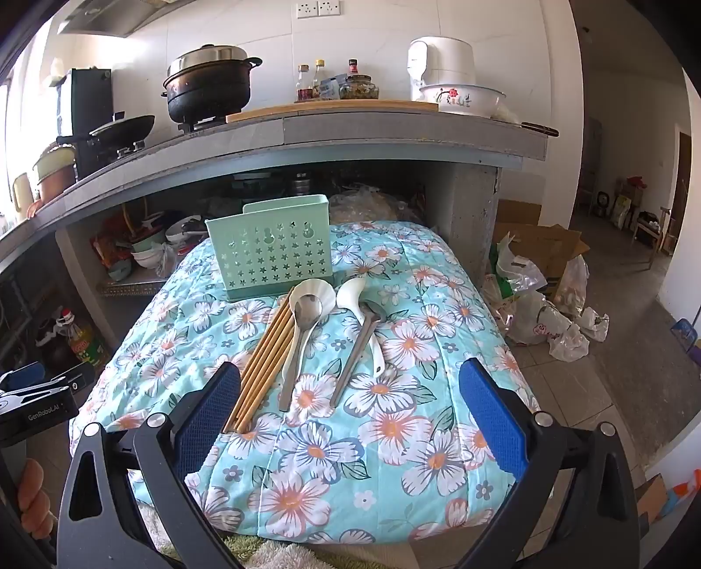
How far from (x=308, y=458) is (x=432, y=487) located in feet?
0.37

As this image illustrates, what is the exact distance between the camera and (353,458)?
20.5cm

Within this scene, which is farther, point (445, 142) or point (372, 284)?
point (445, 142)

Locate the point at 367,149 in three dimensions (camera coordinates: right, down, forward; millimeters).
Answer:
(43, -297, 515)

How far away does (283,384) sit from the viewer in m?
0.28

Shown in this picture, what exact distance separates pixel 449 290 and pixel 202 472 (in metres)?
0.39

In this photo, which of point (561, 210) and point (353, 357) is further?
point (561, 210)

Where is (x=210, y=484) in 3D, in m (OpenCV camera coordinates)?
(-0.122, 0.174, 0.170)

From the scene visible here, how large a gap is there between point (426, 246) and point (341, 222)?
268 mm

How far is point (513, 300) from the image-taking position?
0.76m

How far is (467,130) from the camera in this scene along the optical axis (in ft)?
1.48

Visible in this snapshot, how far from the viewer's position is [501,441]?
2.66 inches

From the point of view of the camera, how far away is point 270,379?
0.29 m

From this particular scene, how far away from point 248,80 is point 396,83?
565 mm

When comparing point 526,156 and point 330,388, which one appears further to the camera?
point 526,156

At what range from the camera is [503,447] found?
0.07 meters

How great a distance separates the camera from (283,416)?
251mm
